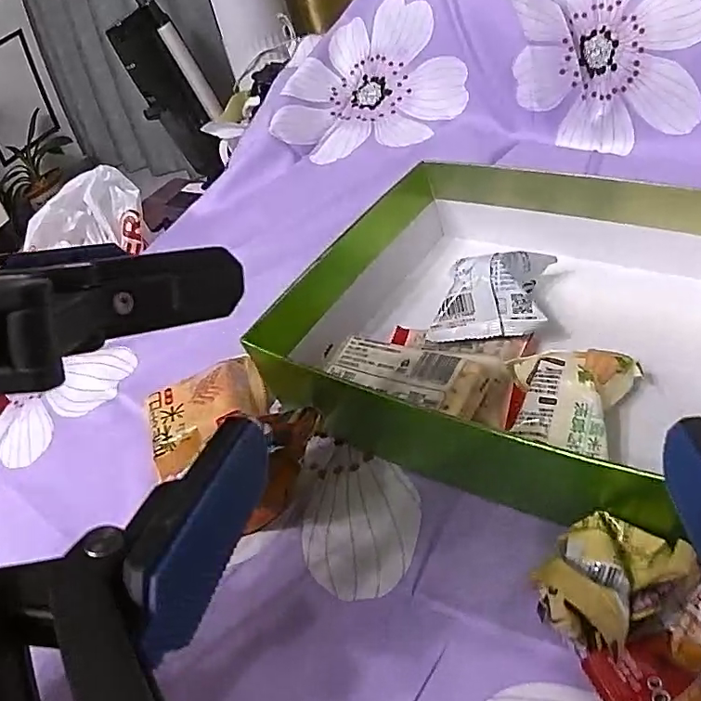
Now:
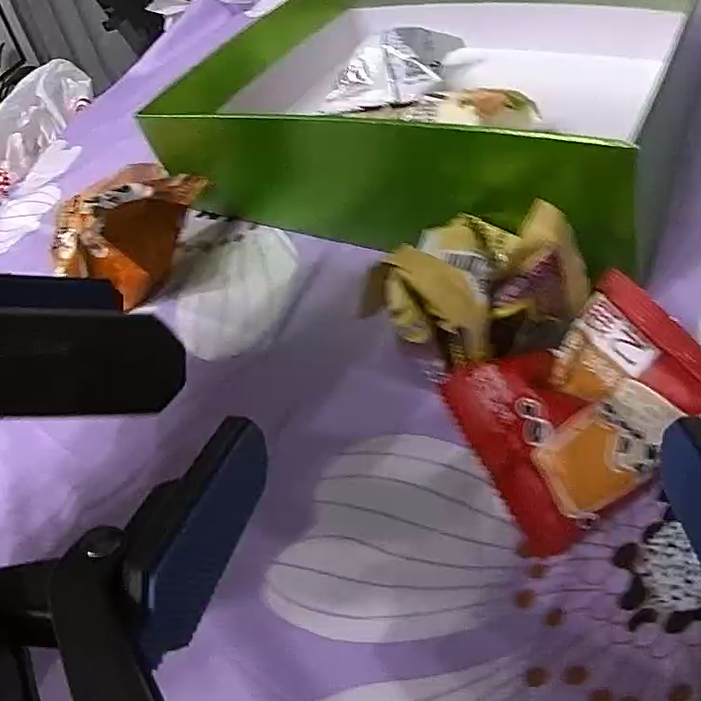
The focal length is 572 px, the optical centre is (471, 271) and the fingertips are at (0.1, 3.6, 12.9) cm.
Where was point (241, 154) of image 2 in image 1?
[356, 409]
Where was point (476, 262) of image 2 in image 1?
[617, 574]
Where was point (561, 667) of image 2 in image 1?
out of view
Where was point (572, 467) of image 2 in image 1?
out of view
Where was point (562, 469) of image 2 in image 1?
out of view
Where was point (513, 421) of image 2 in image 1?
[641, 690]
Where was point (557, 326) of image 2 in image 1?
[674, 612]
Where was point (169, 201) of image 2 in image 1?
[290, 446]
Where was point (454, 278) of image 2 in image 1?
[607, 600]
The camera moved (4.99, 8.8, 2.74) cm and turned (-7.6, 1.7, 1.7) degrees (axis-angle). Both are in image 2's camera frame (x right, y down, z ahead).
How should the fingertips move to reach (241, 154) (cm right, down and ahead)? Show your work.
In image 1: (356, 409)
Lens distortion: too large to triangulate
Depth ≈ 24.5 cm
Right of the camera ≈ -10.6 cm
Down from the camera ≈ -5.4 cm
Offset = (right, down, depth) − fingertips = (-10.6, -5.4, 24.5) − (0.1, 3.6, 12.9) = (-10.7, -9.0, 11.6) cm
Between the fingers? no
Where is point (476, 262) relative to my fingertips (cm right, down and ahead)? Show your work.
In image 1: (617, 574)
Lens distortion: too large to triangulate
Depth ≈ 17.2 cm
Right of the camera = (x − centre x) × depth / focal length = (476 − 471) × 17.2 / 572 = 0.2 cm
Down from the camera = (y − centre y) × depth / focal length = (262 − 271) × 17.2 / 572 = -0.3 cm
Offset = (right, down, depth) − fingertips = (0.2, -0.3, 17.2) − (0.1, 3.6, 12.9) = (0.1, -3.9, 4.3) cm
Between the fingers? no
